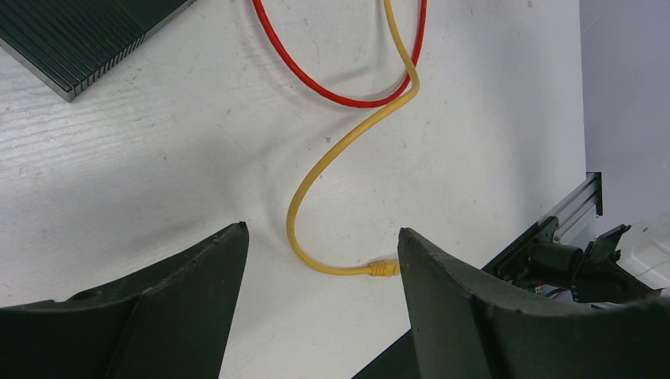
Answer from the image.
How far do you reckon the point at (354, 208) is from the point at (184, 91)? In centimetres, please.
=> 16.6 centimeters
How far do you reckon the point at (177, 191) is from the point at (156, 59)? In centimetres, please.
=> 8.2 centimeters
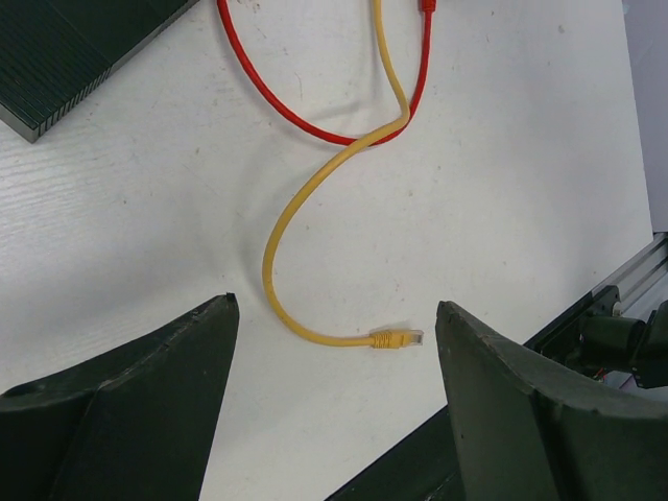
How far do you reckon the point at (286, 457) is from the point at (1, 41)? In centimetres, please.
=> 28.3 centimeters
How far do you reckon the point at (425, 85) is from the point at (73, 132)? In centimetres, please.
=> 27.3 centimeters
